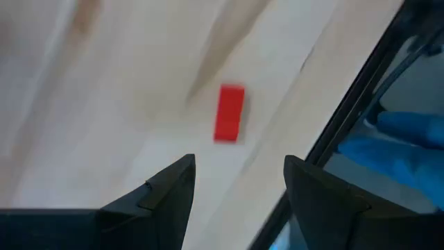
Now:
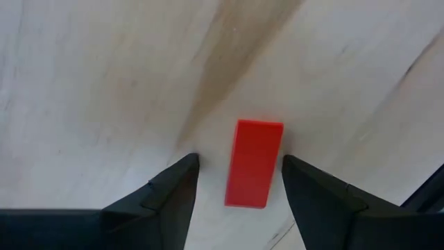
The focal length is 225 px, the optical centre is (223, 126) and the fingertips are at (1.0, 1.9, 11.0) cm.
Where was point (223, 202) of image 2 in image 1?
[213, 135]
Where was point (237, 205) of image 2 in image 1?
[221, 137]
